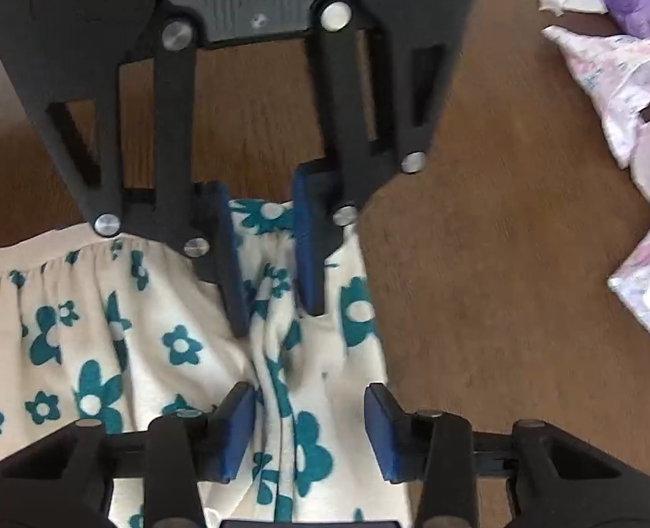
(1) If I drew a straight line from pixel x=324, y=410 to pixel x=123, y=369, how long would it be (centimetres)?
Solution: around 7.2 cm
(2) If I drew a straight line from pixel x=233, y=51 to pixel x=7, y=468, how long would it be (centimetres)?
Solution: around 25.7 cm
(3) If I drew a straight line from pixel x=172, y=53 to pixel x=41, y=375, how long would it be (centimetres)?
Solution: around 13.1 cm
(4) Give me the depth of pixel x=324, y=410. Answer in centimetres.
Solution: around 15.6 cm
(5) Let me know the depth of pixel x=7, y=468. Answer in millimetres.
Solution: around 60 mm
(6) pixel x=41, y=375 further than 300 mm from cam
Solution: nope
